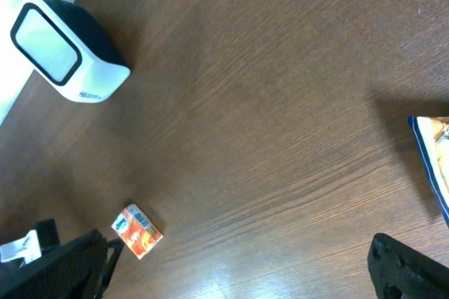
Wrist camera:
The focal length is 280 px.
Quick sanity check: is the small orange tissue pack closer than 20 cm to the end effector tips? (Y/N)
N
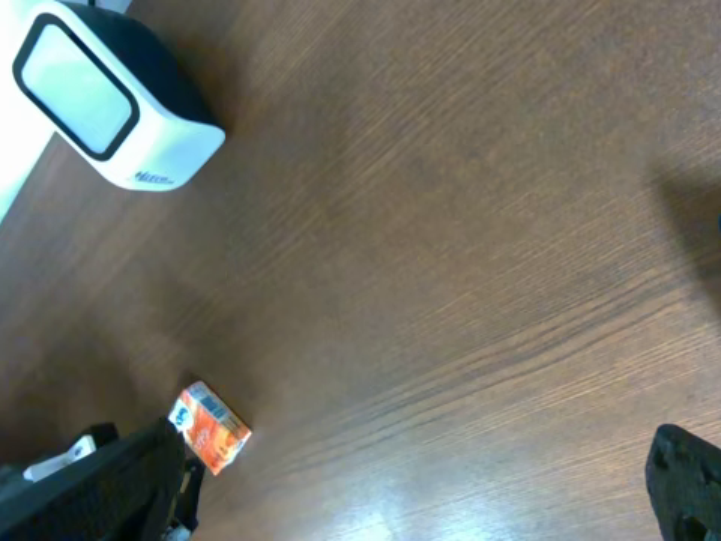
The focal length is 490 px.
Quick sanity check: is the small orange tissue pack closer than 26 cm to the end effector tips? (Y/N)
N
